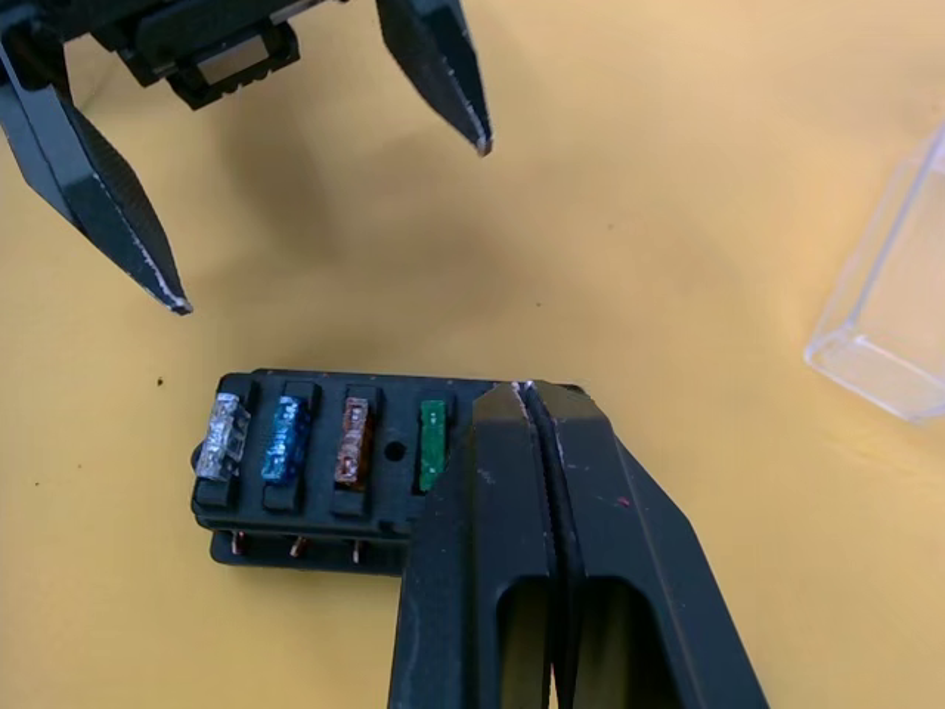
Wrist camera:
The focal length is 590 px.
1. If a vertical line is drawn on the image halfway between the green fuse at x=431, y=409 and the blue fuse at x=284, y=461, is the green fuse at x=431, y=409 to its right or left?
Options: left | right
right
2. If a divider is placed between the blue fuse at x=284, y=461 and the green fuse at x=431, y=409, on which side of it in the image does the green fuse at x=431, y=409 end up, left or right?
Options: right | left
right
